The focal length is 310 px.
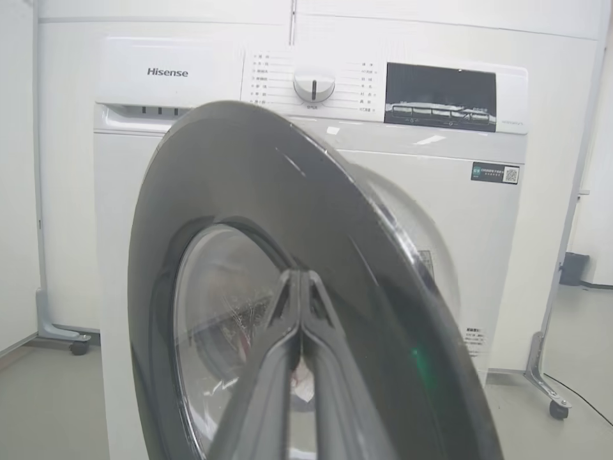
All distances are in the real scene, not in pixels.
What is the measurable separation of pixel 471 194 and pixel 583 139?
70.8cm

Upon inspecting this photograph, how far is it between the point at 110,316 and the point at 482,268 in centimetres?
51.6

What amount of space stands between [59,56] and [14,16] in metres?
0.121

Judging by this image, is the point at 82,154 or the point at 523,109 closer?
the point at 523,109

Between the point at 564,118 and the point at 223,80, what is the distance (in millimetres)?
941

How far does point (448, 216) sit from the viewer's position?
433 millimetres

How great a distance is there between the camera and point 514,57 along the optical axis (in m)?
0.845

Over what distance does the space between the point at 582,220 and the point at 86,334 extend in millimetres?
3177

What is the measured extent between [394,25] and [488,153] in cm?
57.8

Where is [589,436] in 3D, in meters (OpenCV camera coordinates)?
(0.762, 0.554, 0.796)

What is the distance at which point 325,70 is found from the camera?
413 mm

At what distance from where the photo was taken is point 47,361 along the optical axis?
0.819 metres

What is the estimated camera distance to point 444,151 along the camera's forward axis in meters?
0.432

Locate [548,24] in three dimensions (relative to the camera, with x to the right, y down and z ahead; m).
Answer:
(0.641, -0.545, 0.836)

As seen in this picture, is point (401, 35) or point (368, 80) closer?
point (368, 80)

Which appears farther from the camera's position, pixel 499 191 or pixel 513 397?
pixel 513 397

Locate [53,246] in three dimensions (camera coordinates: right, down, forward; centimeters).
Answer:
(-74.8, 4.9, 88.1)

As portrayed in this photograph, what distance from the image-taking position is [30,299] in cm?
86.6

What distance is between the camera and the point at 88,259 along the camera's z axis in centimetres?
89.4

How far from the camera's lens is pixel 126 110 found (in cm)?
40.0

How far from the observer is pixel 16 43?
0.741 metres
